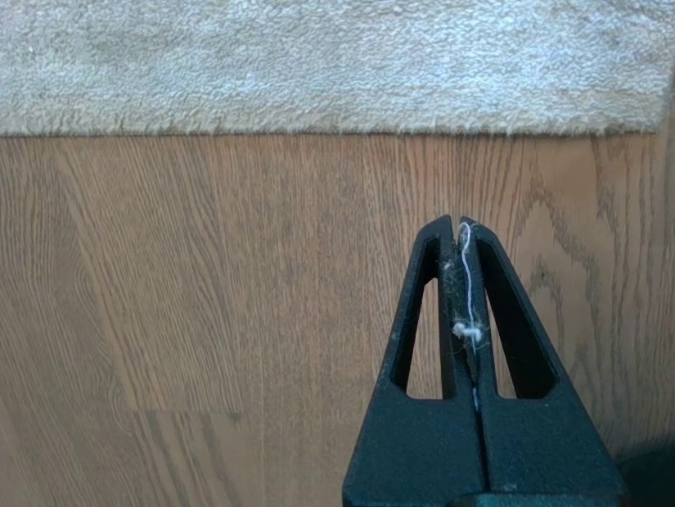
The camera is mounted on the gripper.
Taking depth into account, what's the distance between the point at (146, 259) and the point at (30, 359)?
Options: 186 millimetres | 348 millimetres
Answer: 186 millimetres
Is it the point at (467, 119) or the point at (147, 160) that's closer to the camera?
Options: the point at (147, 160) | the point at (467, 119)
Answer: the point at (467, 119)
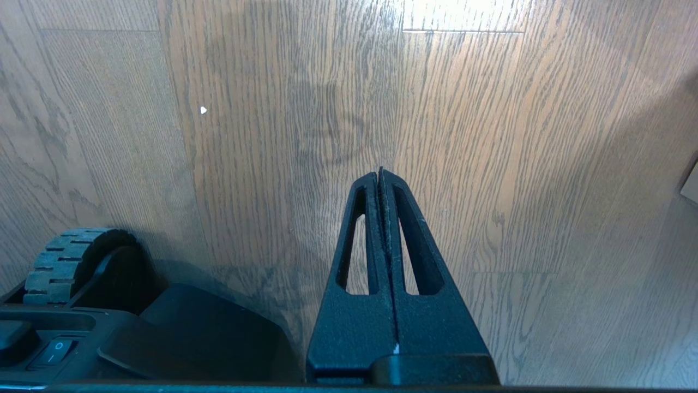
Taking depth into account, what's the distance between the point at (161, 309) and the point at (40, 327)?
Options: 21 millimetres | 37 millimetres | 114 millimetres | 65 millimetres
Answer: 114 millimetres
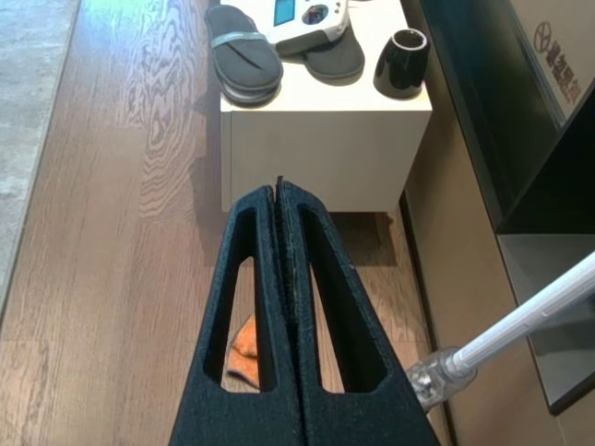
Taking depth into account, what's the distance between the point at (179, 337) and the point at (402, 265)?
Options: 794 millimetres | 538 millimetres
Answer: 538 millimetres
